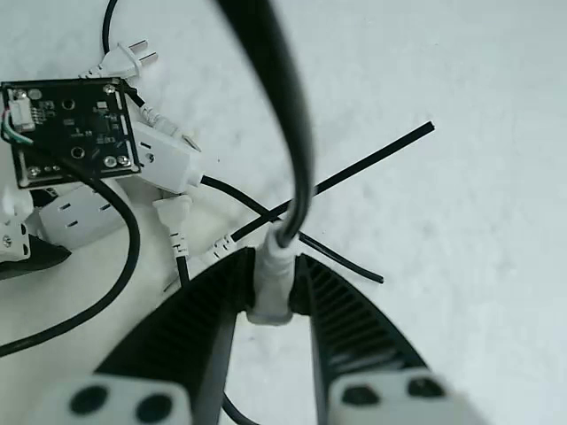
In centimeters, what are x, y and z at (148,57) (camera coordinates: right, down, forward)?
(-9.0, -10.4, 28.0)

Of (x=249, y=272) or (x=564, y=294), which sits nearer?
(x=249, y=272)

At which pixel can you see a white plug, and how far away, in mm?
(270, 287), 124 mm

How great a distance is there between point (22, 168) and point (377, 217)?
0.197 metres

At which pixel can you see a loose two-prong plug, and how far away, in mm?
(125, 62), 272 mm

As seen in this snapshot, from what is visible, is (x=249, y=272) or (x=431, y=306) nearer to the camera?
(x=249, y=272)

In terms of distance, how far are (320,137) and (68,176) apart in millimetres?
158

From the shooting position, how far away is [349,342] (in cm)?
9.1

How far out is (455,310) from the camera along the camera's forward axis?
0.817 feet

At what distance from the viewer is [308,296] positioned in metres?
0.113

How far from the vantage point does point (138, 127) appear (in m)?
0.243

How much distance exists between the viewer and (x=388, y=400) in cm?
7.3

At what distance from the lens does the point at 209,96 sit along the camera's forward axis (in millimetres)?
279

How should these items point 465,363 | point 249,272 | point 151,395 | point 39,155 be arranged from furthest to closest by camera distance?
point 465,363 > point 39,155 > point 249,272 > point 151,395

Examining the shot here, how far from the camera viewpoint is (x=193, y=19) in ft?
0.972

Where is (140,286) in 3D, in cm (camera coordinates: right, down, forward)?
(-8.7, 5.0, 25.4)

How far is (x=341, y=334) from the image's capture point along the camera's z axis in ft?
0.308

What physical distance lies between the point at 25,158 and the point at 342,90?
19.8cm

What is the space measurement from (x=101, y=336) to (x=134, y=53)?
190 mm
